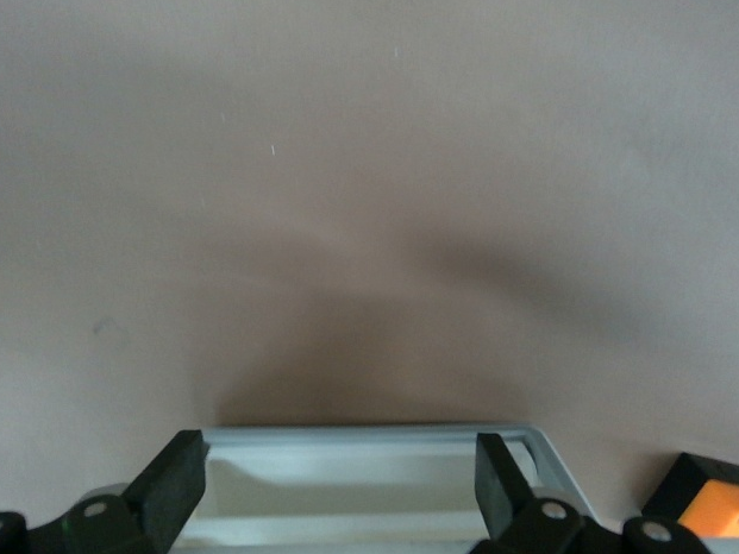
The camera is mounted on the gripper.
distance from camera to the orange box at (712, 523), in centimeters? 36.4cm
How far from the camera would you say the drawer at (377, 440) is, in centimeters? 36.2cm
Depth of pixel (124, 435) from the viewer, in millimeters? 374mm
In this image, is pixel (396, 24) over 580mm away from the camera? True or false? False
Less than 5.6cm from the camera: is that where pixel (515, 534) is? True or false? False
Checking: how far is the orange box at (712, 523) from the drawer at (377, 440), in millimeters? 276mm
